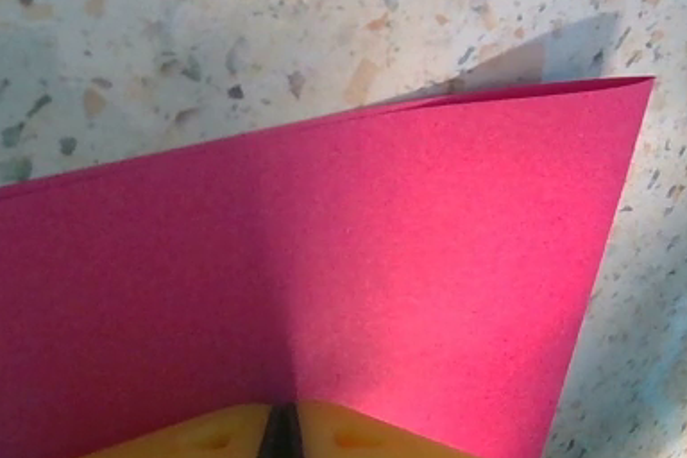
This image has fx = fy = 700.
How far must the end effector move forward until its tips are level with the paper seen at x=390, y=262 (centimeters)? 0.7 centimeters
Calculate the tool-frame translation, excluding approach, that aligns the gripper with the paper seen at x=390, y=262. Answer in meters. right: 0.014 meters, up: 0.023 meters
